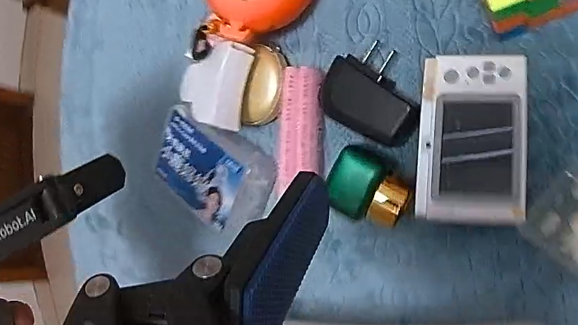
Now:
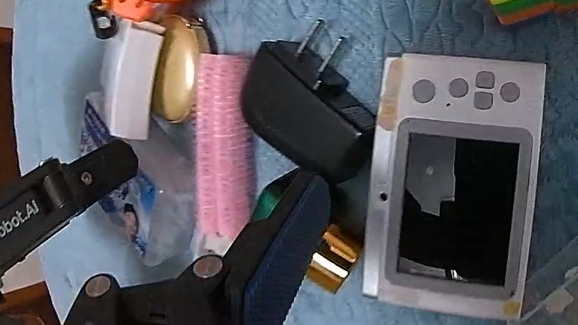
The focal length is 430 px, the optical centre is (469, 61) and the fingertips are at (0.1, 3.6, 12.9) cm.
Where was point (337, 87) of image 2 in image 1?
[391, 82]
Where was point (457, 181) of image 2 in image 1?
[476, 131]
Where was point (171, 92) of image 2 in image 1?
[255, 99]
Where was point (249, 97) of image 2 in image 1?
[327, 92]
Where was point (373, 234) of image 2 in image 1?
[422, 171]
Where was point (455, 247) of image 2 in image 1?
[477, 175]
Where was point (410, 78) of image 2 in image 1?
[441, 69]
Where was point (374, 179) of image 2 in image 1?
[422, 135]
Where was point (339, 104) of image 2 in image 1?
[394, 91]
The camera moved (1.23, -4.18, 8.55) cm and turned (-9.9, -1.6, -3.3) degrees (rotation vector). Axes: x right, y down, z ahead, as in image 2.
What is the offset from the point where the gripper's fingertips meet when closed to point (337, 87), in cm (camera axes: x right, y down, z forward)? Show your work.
Match in image 1: (391, 82)
Lens distortion: small
Corrected for the turn = (391, 82) rotated by (9.9, 1.6, 3.3) degrees = (404, 3)
Parallax in y = 3 - 87 = -84 px
Pixels from centre = 3 - 61 = -58 px
Depth = (focal length * move down - pixels from centre * move ahead) / parallax = (430 * (-4.18) - (-58) * 8.55) / (-84) = (-1797.4 - (-495.9)) / (-84) = -1301.5 / (-84) = 15.5 cm
Right of the camera ~ -4.9 cm
Down from the camera ~ 1.0 cm
Offset = (right, down, depth) - fingertips = (-4.9, 1.0, 15.5) - (0.1, 3.6, 12.9) = (-5.0, -2.6, 2.6) cm
Between the fingers? no
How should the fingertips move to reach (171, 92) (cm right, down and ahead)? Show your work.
Match in image 1: (255, 99)
Lens distortion: too large to triangulate
Depth ~ 17.1 cm
Right of the camera ~ -14.4 cm
Down from the camera ~ 1.5 cm
Offset = (right, down, depth) - fingertips = (-14.4, 1.5, 17.1) - (0.1, 3.6, 12.9) = (-14.5, -2.1, 4.2) cm
Between the fingers? no
